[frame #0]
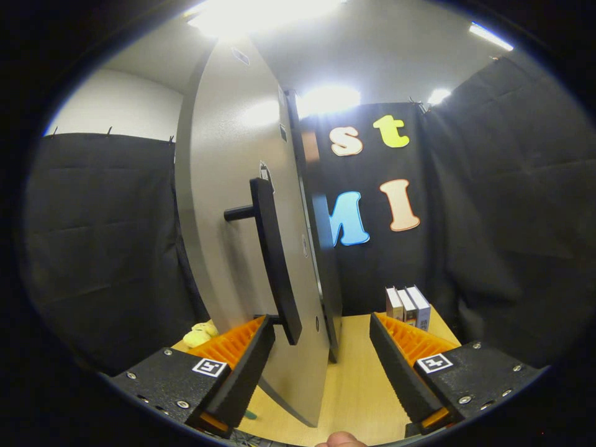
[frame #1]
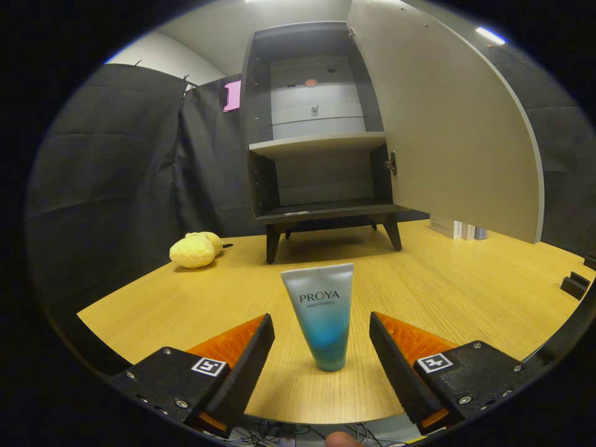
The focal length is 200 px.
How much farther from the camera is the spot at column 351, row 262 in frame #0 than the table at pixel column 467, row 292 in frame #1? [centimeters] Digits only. 81.5
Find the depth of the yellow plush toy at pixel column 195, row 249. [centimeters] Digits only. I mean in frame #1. 46.4
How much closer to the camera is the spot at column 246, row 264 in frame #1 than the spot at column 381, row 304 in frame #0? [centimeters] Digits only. 46.2
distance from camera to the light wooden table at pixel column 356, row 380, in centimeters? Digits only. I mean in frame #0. 38.1
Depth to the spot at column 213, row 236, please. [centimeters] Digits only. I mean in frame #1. 57.9
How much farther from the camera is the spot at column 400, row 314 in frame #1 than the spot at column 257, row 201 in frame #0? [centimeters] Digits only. 6.6
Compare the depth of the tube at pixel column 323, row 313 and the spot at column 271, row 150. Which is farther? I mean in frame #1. spot at column 271, row 150
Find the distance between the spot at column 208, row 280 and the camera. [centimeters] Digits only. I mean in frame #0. 11.1
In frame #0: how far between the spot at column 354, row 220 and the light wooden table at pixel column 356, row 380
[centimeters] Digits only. 83.8
